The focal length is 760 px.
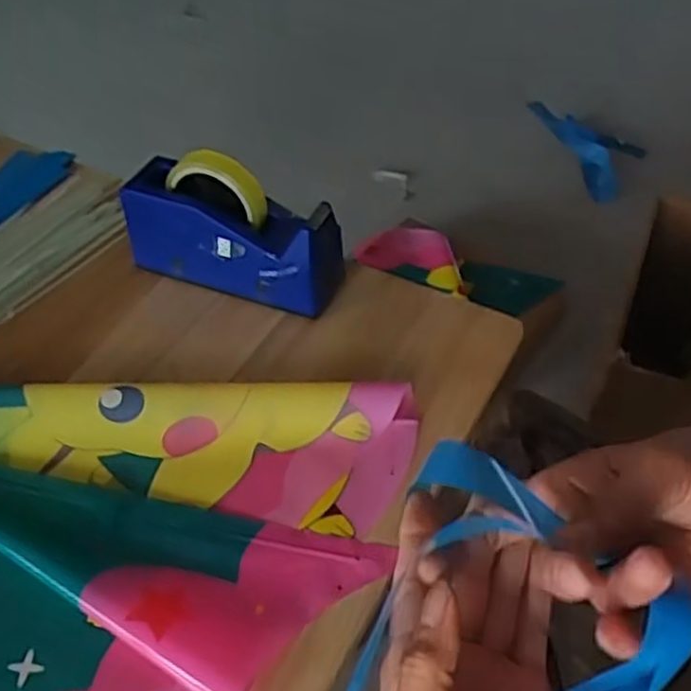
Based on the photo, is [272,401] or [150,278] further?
[150,278]

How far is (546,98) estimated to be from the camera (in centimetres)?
200.3

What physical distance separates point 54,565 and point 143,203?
32.9cm

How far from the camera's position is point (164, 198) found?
69.8 centimetres

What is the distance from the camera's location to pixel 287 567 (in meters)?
0.557

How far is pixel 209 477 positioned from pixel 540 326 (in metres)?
0.956

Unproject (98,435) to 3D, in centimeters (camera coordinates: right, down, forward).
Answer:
(-20.3, 7.5, 62.8)

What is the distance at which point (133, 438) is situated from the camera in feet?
2.061

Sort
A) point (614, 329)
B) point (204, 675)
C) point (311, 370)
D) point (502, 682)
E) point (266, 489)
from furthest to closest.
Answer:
1. point (614, 329)
2. point (311, 370)
3. point (266, 489)
4. point (204, 675)
5. point (502, 682)

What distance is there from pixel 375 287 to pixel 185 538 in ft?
1.017

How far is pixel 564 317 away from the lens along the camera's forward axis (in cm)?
139.3

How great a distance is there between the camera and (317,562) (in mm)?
557

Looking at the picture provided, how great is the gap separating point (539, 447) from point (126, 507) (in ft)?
1.072

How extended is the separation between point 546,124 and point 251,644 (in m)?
1.828

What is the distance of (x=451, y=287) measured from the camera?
145.2cm

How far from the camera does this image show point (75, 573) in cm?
54.3

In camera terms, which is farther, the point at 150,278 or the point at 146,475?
the point at 150,278

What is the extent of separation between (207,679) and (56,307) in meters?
0.397

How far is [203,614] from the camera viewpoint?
0.519m

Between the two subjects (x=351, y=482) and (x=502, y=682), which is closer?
(x=502, y=682)

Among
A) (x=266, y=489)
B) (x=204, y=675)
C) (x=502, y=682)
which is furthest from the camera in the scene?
(x=266, y=489)

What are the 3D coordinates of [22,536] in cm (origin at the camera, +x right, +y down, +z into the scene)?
(-23.8, 14.1, 56.2)

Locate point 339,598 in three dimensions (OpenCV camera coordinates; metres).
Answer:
(-0.004, 0.180, 0.542)
